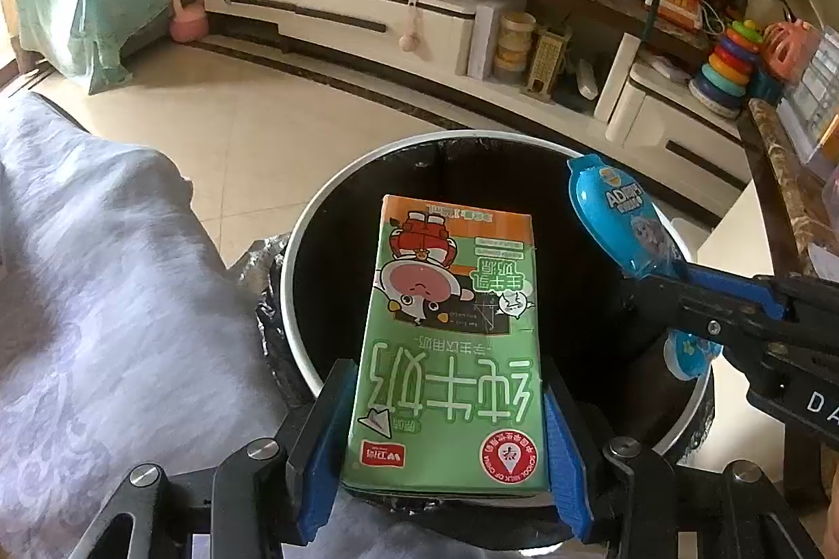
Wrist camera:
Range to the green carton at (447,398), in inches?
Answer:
3.9
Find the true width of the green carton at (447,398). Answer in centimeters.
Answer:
4.6
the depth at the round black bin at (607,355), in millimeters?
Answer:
234
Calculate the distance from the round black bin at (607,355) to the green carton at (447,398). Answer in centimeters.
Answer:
16.8
